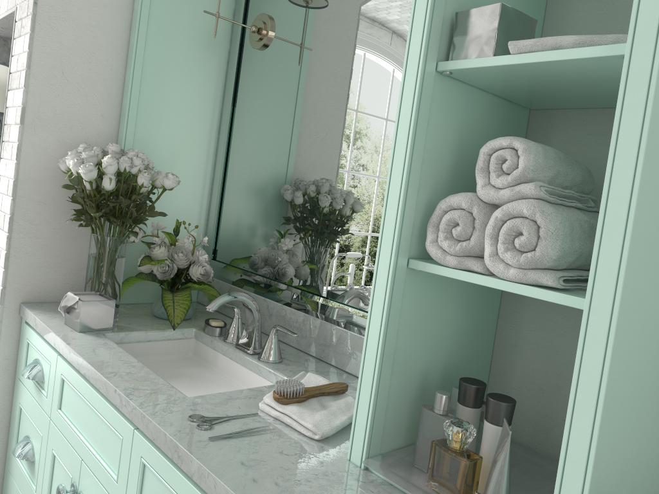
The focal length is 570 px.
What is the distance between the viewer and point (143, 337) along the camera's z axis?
2.01m

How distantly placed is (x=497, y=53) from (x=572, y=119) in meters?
0.39

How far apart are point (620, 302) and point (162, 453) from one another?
1000mm

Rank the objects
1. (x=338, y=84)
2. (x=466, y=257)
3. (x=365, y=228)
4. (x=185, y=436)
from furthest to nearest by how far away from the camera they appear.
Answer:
(x=338, y=84) → (x=365, y=228) → (x=185, y=436) → (x=466, y=257)

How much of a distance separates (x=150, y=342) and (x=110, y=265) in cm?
32

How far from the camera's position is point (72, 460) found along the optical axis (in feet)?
5.46

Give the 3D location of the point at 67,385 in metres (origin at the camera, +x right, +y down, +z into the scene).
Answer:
(-0.81, 0.50, 1.75)

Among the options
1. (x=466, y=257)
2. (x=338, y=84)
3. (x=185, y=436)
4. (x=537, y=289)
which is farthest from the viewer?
(x=338, y=84)

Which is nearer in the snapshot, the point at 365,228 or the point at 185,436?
the point at 185,436

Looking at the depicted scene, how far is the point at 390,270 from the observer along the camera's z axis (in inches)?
46.5

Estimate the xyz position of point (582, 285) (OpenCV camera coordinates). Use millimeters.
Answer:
(459, 113, 1037)

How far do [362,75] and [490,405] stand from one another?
1.18 m

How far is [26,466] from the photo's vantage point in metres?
2.00

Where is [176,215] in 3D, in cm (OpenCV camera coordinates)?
(-66, -3, 247)

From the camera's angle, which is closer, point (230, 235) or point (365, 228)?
point (365, 228)

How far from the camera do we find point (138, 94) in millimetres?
2286

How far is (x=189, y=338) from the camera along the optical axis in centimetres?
213

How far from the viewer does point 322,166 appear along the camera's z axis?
6.66 ft

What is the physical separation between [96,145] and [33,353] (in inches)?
32.2

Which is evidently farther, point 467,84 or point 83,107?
point 83,107

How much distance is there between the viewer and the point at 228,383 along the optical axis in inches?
75.6

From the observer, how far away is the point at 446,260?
3.69 ft

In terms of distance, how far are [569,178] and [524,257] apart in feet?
0.77
